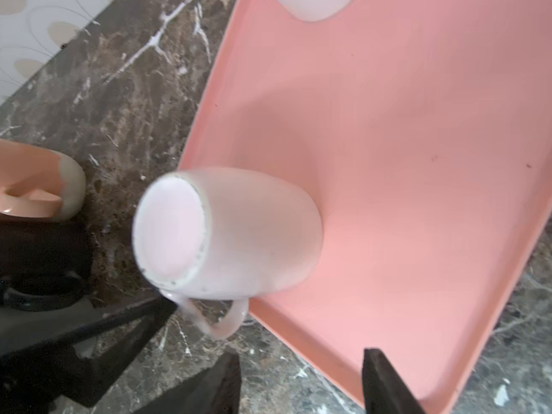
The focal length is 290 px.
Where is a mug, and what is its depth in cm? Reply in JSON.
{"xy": [227, 227], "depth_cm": 13.6}
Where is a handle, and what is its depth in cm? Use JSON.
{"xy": [35, 204], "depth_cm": 28.7}
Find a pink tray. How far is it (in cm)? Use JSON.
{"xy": [422, 107], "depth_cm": 18.9}
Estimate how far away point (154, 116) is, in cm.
31.7
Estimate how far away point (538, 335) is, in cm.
15.4
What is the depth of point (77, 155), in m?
0.38
